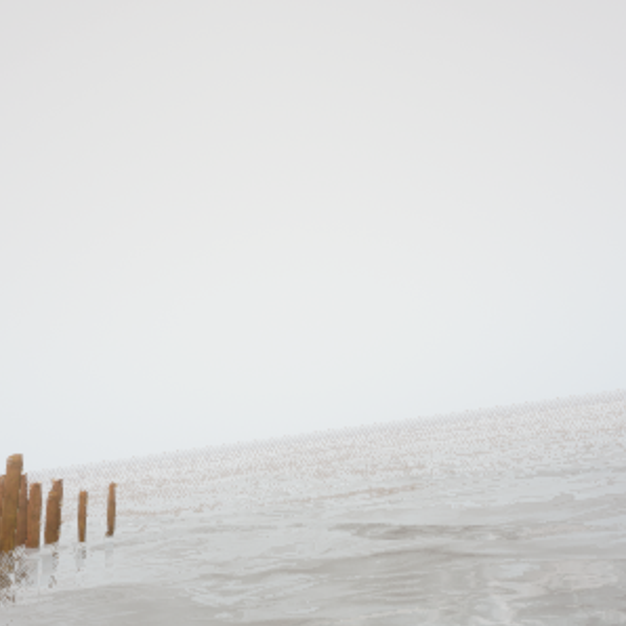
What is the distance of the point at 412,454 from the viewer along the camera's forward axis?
165 ft

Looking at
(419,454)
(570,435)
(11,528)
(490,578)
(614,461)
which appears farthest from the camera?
(419,454)

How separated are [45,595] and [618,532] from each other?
36.7 ft

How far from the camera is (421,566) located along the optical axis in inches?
509

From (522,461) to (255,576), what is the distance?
20.6 m

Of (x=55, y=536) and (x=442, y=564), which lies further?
(x=55, y=536)

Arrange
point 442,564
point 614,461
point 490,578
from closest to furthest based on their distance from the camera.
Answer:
point 490,578 < point 442,564 < point 614,461

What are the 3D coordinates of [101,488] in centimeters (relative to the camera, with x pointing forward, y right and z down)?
(6990, -2028, 1657)

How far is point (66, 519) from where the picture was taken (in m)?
36.2

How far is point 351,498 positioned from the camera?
86.1ft

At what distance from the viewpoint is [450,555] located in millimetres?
13438

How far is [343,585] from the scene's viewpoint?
12.4 m

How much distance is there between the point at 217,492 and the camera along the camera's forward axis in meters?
40.2

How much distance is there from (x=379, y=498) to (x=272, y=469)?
34.8 m

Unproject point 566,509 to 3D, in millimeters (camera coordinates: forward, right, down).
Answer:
(16690, 6152, 4621)

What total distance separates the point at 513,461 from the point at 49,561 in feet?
76.3

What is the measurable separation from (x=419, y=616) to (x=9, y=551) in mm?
8043

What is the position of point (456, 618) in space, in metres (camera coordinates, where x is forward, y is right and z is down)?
(9.42, 1.94, 3.95)

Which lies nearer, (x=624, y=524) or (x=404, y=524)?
(x=624, y=524)

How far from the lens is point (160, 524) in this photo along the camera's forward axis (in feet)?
89.6

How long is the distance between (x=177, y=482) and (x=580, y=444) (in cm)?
3553

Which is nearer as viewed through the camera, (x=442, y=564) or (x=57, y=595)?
(x=442, y=564)

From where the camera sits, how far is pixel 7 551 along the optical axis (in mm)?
13576
